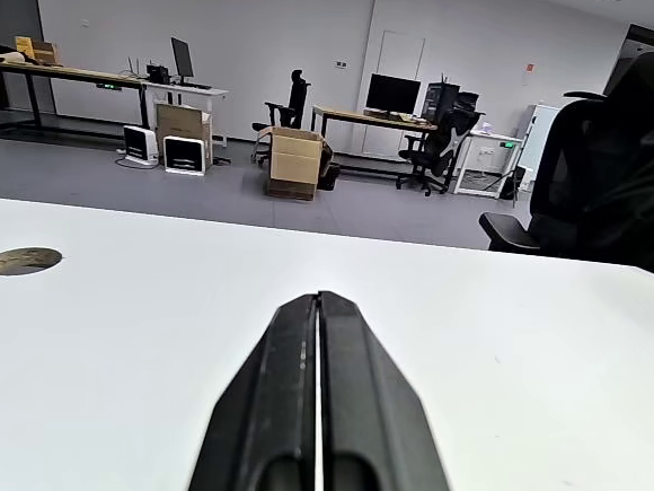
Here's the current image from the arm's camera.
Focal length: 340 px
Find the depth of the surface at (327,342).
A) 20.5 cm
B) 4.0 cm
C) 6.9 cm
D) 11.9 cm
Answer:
C
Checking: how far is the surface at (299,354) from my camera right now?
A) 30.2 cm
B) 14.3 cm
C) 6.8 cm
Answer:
C
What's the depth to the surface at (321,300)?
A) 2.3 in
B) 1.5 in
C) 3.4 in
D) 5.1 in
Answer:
C
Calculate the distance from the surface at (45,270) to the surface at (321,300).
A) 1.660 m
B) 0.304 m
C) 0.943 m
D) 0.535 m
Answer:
B
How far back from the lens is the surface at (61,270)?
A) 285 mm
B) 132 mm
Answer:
A
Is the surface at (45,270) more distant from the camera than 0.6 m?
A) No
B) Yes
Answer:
A
